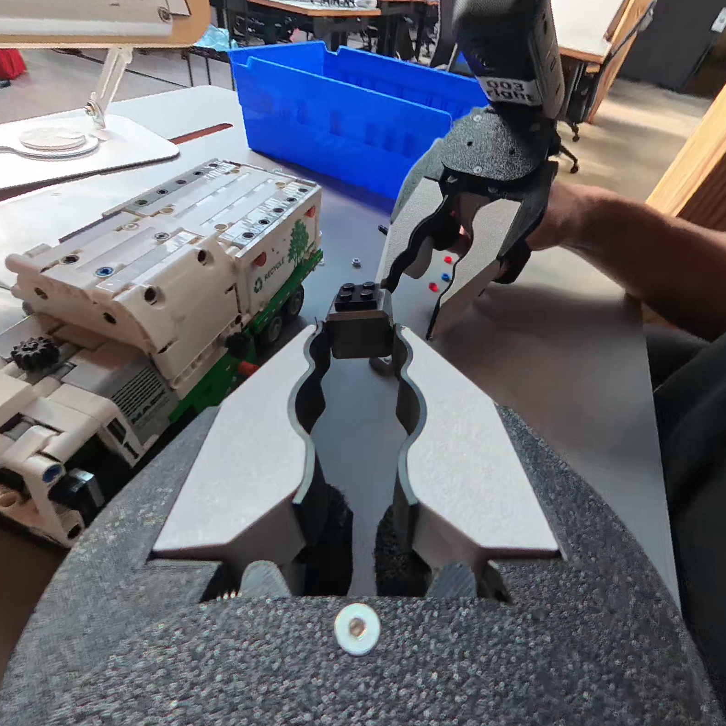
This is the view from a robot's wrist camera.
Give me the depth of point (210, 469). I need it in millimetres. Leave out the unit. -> 77
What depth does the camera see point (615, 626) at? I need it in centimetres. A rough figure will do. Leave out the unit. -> 5
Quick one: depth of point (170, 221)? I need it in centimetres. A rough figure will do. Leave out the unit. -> 19
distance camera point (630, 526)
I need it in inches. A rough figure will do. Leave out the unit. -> 8
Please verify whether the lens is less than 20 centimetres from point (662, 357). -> No
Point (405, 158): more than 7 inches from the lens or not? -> Yes
